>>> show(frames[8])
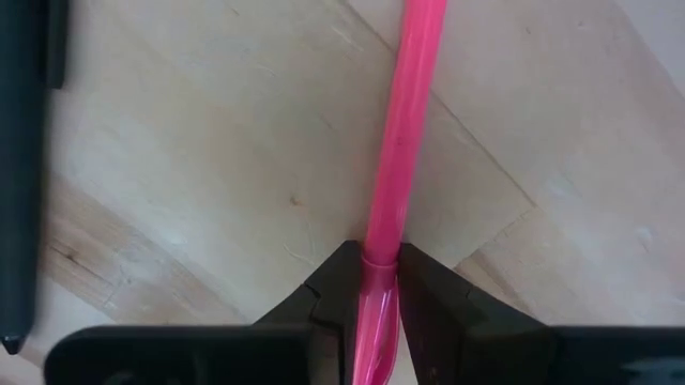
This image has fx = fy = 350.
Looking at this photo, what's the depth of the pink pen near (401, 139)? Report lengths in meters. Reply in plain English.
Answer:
That's 0.088 m.
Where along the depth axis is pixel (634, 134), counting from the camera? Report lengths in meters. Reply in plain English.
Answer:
It's 0.090 m away.
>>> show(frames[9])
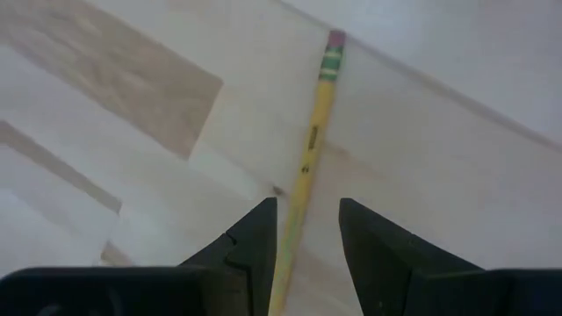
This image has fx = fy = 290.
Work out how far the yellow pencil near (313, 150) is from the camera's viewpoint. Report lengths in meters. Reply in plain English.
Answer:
It's roughly 0.133 m from the lens.
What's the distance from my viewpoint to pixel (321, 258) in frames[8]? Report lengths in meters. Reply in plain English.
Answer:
The camera is 0.109 m from pixel (321, 258) in frames[8].
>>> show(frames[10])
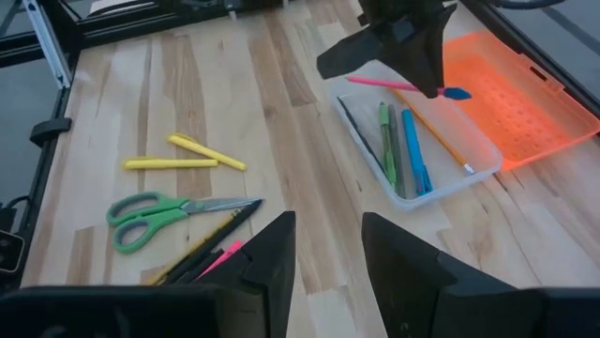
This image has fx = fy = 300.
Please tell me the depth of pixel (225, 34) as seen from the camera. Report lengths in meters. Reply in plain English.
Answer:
The depth is 0.576 m.
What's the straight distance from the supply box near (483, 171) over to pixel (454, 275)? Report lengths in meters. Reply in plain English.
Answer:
Close to 0.319 m.
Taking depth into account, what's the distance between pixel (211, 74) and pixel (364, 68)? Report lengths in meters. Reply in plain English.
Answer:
Straight line: 0.253 m.
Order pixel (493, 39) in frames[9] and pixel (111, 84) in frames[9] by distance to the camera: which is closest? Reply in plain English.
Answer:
Going with pixel (493, 39) in frames[9].
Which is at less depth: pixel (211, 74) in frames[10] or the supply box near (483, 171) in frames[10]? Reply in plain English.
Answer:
The supply box near (483, 171) in frames[10], I think.
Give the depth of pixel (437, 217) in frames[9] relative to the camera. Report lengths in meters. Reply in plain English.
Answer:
It's roughly 0.125 m from the lens.
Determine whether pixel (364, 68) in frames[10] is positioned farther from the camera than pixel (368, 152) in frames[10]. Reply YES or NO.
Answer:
YES
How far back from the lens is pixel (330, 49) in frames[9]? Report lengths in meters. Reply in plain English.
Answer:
I'd say 0.123 m.
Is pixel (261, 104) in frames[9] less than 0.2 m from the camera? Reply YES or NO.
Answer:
YES
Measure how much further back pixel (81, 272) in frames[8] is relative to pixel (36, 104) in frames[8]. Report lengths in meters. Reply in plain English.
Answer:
0.025 m.
